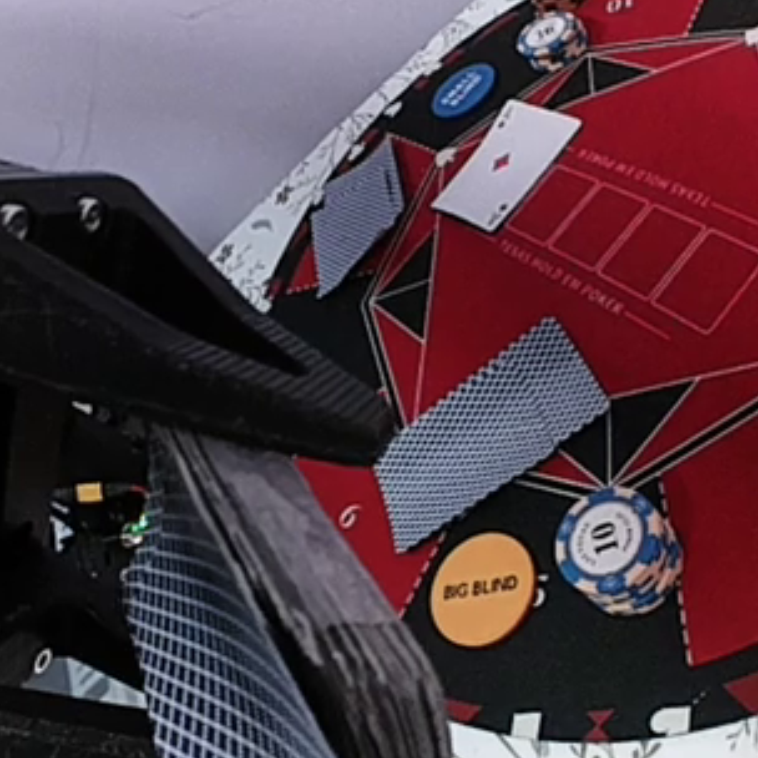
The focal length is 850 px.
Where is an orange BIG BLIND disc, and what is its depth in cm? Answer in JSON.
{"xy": [484, 592], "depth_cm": 34.1}
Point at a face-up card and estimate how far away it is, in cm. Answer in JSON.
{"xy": [504, 163], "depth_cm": 46.1}
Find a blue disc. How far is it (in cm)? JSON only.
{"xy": [465, 91], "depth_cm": 51.9}
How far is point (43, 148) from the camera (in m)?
0.614
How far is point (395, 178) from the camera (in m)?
0.518
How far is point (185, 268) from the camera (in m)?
0.140
